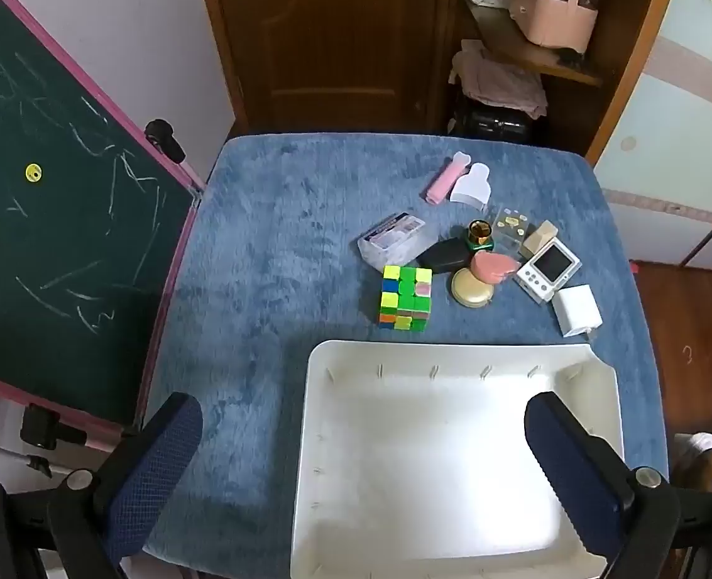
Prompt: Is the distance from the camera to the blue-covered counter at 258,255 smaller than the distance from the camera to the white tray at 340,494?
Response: No.

